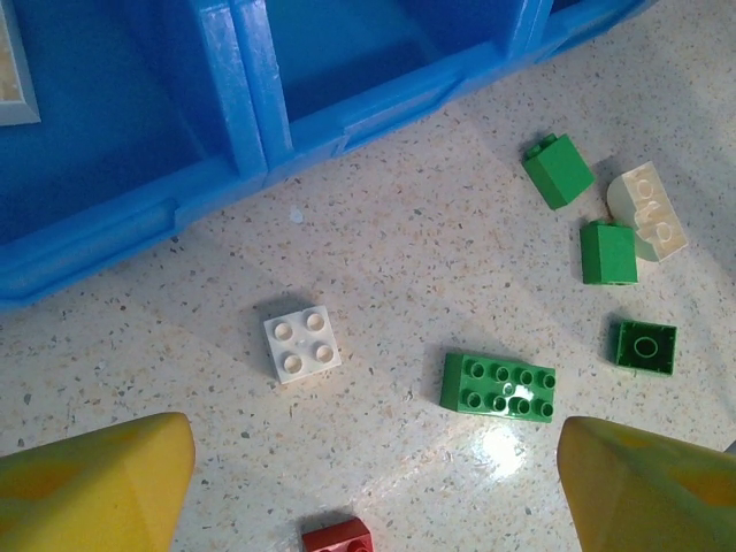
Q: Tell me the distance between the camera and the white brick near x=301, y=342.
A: 21.8 cm
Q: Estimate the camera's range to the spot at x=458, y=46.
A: 25.6 cm
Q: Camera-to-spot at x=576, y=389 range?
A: 29.0 cm
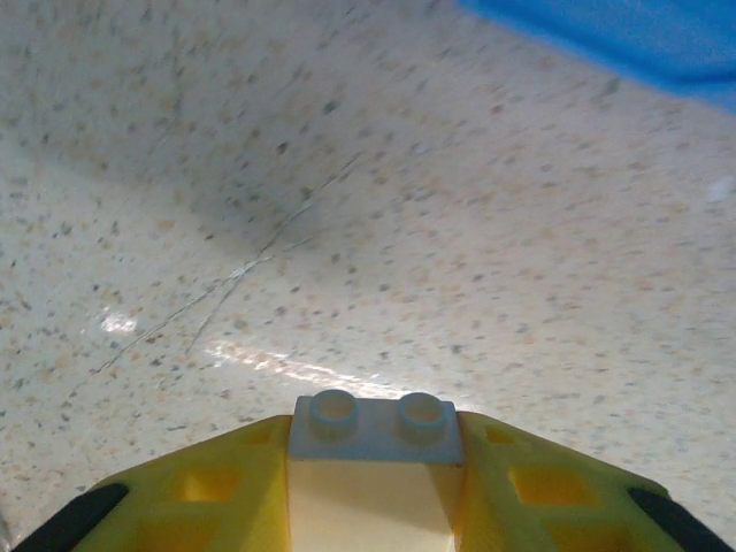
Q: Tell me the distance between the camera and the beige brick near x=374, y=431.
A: 8.1 cm
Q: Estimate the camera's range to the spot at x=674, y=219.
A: 16.9 cm
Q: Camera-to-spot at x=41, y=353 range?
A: 14.2 cm
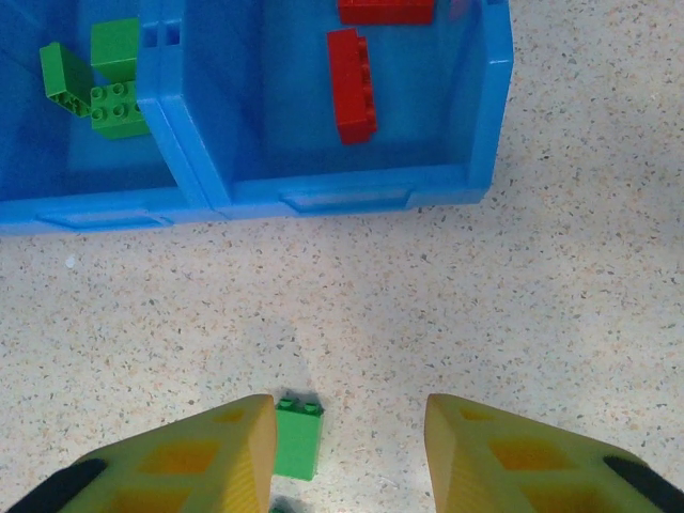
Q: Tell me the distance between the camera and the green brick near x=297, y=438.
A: 25.0 cm
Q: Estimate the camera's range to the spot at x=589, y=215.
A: 26.1 cm
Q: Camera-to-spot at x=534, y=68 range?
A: 27.8 cm
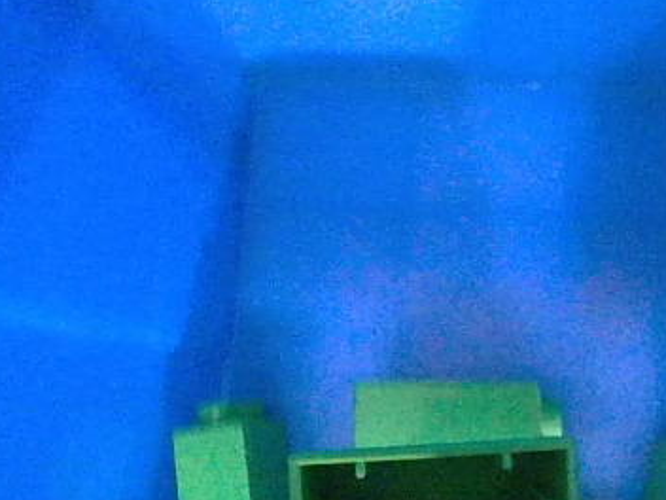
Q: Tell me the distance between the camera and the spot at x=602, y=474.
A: 16.7 cm
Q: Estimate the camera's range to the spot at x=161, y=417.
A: 16.9 cm
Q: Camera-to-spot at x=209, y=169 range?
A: 18.5 cm
